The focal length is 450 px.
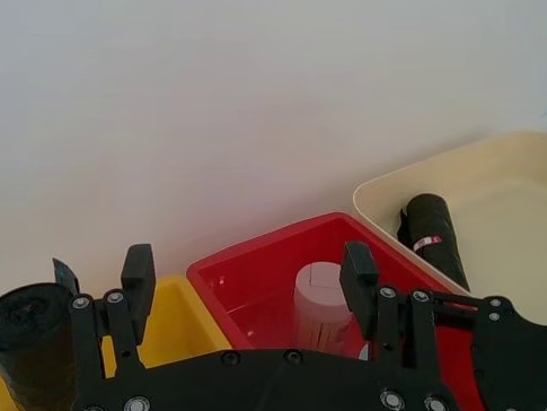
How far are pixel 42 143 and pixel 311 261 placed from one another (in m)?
0.29

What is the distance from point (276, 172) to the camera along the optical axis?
0.48 metres

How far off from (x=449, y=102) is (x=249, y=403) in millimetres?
576

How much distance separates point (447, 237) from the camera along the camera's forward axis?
0.51 meters

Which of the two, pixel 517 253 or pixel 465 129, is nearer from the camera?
pixel 517 253

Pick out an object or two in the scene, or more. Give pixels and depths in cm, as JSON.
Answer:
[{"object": "garbage bag", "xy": [430, 239], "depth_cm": 50.5}]

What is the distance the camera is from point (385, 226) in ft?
1.89

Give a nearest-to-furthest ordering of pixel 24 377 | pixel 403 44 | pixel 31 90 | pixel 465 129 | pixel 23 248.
pixel 24 377
pixel 31 90
pixel 23 248
pixel 403 44
pixel 465 129

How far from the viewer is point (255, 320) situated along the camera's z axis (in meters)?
0.45

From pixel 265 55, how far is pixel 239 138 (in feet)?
0.26

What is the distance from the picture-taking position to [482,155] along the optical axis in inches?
25.56

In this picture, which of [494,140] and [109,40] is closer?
[109,40]

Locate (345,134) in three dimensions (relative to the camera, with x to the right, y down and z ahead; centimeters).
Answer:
(8.1, -8.0, 51.4)

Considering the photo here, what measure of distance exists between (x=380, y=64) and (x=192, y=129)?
22.8cm

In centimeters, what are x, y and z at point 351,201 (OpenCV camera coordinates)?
(9.9, -0.5, 57.8)

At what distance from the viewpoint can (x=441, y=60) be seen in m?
0.55

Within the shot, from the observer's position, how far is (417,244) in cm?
50.9

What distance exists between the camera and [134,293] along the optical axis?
0.15m
